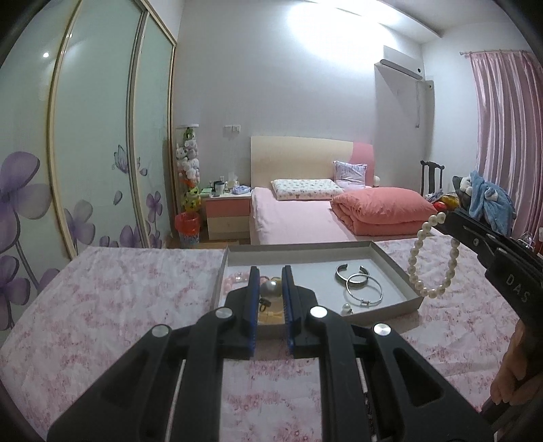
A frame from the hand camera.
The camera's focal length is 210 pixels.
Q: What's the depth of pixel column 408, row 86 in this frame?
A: Its depth is about 1.99 metres.
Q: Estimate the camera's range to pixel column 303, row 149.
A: About 2.12 metres.
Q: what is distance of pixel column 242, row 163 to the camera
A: 2.15 metres, roughly.
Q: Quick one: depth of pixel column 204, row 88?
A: It's about 1.81 metres away.
